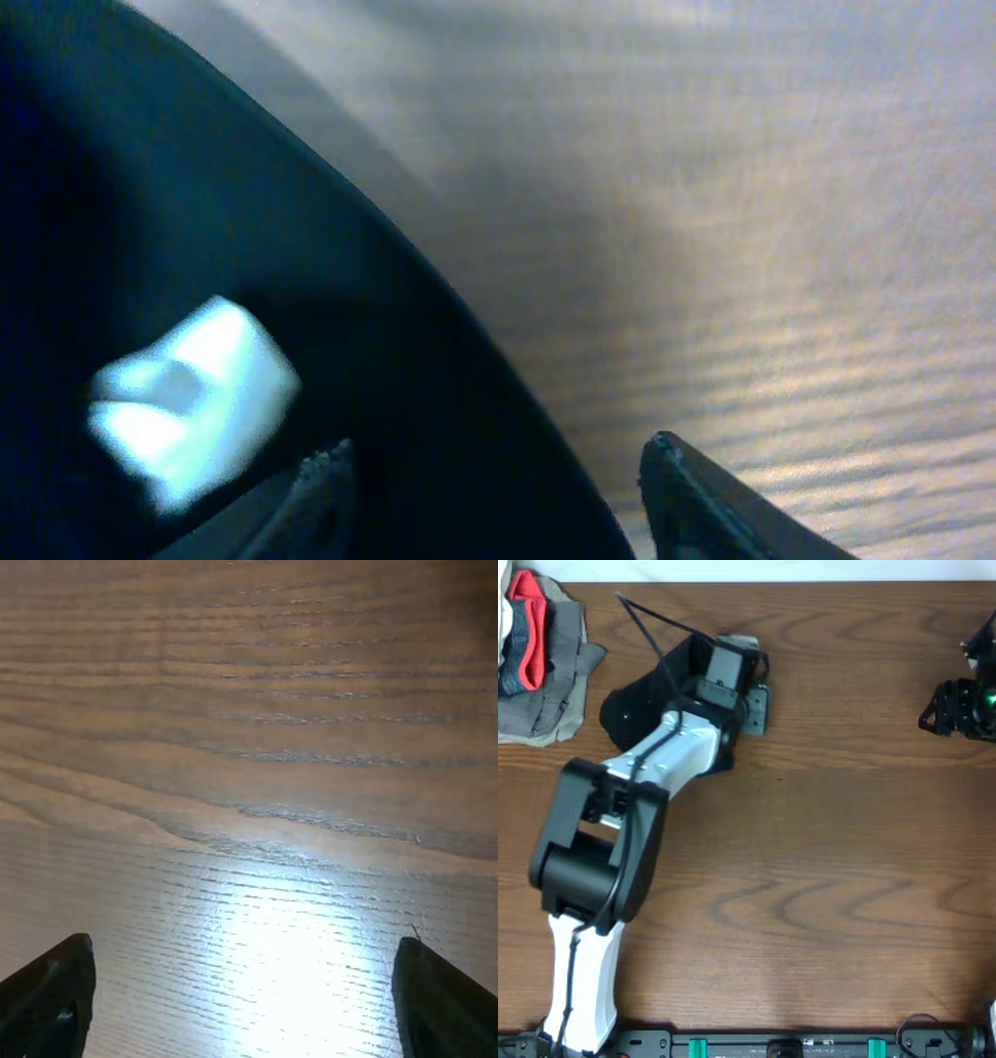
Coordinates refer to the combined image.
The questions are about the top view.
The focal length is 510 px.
**Question:** Do you know how wide the white label located at 186,395 is in centimeters? Answer in JSON.
**Answer:** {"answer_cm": 5}

**Question:** At what distance from the camera does the black fabric located at 233,233 appear in centimeters? Answer in JSON.
**Answer:** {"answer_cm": 13}

**Question:** Please estimate how far the white label located at 186,395 lies from the black fabric located at 233,233. [centimeters] Answer in JSON.
**Answer:** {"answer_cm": 4}

**Question:** How far away does the white label located at 186,395 sit from the point where this was shot in centimeters? Answer in JSON.
**Answer:** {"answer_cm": 11}

